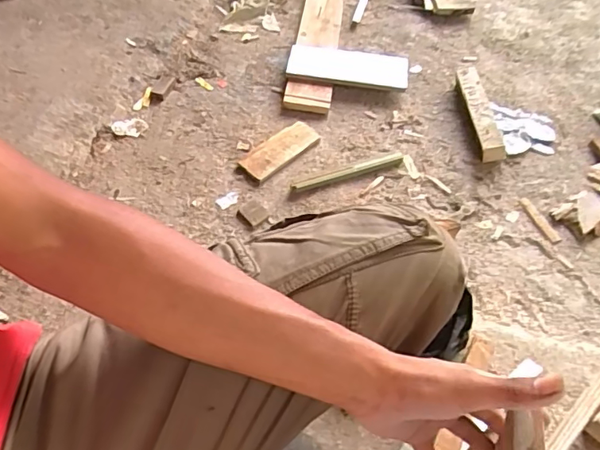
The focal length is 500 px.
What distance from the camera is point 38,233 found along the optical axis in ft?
1.000

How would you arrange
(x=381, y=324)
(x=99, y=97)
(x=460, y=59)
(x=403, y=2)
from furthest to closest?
(x=403, y=2) → (x=460, y=59) → (x=99, y=97) → (x=381, y=324)

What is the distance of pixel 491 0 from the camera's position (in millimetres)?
1309

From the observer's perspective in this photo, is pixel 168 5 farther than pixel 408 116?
Yes

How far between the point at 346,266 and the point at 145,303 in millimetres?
165

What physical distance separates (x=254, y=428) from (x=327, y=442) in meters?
0.343

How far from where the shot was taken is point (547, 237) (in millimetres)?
907

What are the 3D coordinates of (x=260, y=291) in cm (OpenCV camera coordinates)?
(-2.9, 4.7, 36.4)

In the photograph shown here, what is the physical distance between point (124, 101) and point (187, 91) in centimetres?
13.6

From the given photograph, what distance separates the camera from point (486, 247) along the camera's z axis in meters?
0.895

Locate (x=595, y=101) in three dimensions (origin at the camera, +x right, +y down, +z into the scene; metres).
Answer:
(0.638, -0.269, 1.096)

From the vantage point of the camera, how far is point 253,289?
362 mm

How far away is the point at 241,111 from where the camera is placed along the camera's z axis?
104.7 cm

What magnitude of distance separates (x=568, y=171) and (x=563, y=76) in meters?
0.296

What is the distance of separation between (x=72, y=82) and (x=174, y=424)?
882 millimetres

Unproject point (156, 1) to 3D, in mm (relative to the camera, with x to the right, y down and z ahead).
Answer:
(-360, -557, 1205)

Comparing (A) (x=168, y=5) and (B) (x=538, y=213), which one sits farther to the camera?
(A) (x=168, y=5)

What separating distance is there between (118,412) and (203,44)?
0.989m

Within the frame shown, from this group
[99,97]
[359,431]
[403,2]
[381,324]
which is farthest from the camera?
[403,2]

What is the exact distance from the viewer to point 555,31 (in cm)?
124.6

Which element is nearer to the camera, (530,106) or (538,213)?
(538,213)

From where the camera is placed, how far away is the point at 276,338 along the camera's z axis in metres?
0.350

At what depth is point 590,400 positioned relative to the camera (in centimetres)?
66.9
